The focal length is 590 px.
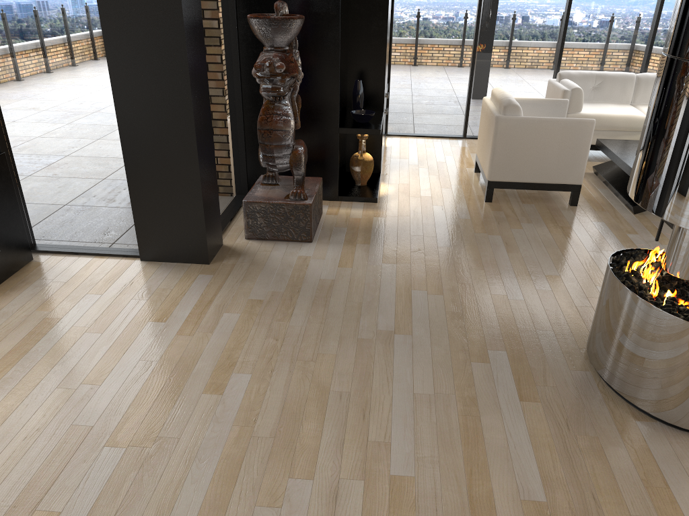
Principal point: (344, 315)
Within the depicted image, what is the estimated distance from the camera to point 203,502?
2.25 metres

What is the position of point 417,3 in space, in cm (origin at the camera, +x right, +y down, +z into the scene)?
(83, -356, 678)

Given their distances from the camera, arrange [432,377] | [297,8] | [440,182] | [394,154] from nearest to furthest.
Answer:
1. [432,377]
2. [297,8]
3. [440,182]
4. [394,154]

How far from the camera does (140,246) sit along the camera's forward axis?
160 inches

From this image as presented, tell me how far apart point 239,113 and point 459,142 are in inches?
129

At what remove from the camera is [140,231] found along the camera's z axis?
400 centimetres

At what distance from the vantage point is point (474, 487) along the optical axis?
7.66ft

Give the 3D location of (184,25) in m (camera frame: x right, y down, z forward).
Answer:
(-0.90, -1.63, 3.35)

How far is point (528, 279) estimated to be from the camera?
397 cm

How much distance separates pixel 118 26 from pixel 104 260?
4.96 feet

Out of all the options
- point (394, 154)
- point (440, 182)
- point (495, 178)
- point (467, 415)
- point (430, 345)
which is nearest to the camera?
point (467, 415)

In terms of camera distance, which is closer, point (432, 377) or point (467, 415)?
point (467, 415)

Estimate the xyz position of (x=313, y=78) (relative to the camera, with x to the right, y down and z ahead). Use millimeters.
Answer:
(-247, -1911, 4791)

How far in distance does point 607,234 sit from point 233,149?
3.11 m

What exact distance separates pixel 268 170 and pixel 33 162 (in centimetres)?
166

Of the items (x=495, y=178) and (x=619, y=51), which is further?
(x=619, y=51)

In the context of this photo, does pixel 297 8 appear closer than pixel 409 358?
No

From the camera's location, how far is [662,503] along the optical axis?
2.28m

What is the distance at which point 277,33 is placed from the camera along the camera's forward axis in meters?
3.94

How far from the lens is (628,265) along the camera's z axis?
2869 mm

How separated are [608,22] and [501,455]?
620cm

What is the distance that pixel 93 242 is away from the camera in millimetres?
4194

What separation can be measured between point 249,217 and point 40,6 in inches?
70.2
